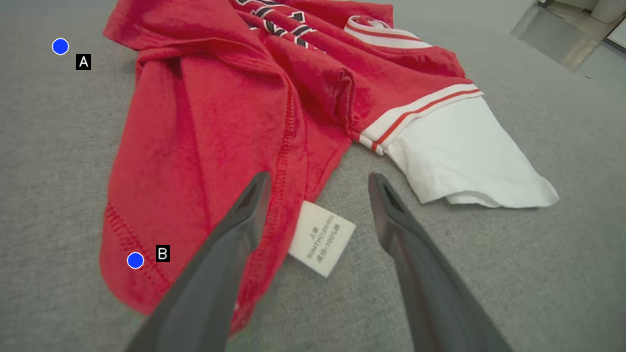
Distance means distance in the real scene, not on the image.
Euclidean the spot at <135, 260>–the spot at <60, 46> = 213 millimetres.
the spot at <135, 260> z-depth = 102 millimetres.
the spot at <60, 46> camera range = 184 millimetres.
